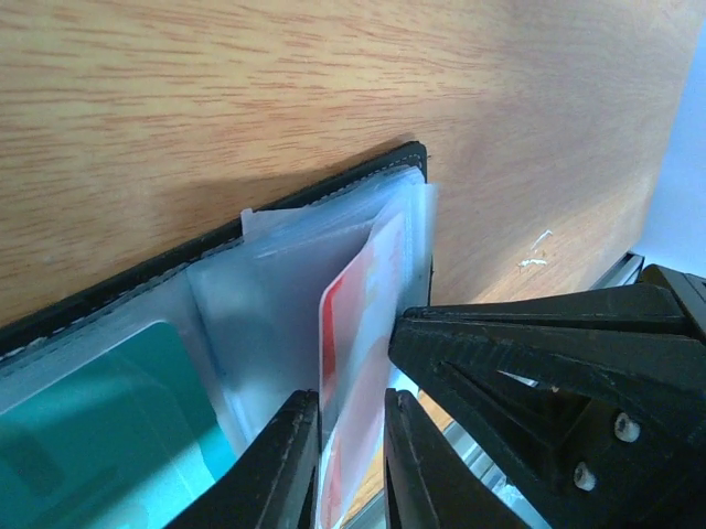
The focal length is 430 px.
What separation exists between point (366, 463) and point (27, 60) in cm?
12.6

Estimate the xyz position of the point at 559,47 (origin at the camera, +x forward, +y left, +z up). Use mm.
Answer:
(198, -97, 99)

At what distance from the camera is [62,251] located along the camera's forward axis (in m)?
0.07

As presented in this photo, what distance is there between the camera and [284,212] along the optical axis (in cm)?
10.2

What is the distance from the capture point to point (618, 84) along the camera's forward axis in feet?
0.92

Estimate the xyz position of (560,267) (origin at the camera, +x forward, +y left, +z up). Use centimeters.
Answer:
(30.0, -14.8, -0.4)

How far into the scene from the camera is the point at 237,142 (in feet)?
0.30

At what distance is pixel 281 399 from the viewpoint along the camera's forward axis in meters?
0.11

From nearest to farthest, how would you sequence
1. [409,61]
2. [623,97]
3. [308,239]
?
[308,239], [409,61], [623,97]

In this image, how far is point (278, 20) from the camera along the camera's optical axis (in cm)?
9.0

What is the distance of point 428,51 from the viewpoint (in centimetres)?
12.8

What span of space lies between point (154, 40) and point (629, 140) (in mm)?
382

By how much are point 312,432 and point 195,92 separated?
0.07 meters

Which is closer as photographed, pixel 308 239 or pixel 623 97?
pixel 308 239

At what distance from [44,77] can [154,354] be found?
0.165 ft

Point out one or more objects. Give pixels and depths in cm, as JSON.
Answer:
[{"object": "teal card", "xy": [99, 408], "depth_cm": 7.8}]

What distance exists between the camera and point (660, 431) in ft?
0.32
